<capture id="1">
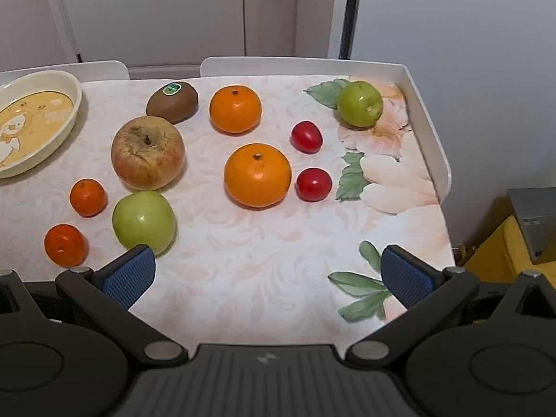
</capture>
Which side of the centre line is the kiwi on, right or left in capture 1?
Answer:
left
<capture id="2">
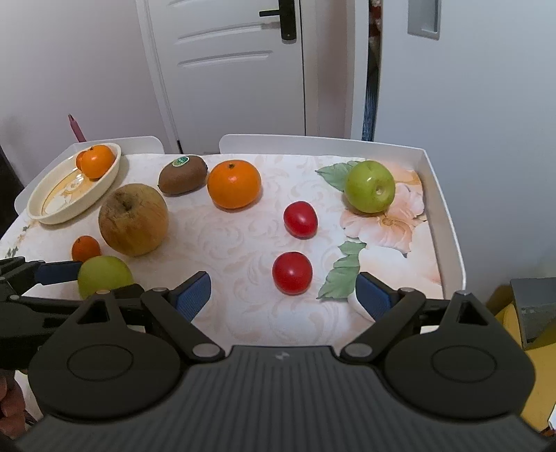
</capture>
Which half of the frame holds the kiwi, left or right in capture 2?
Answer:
left
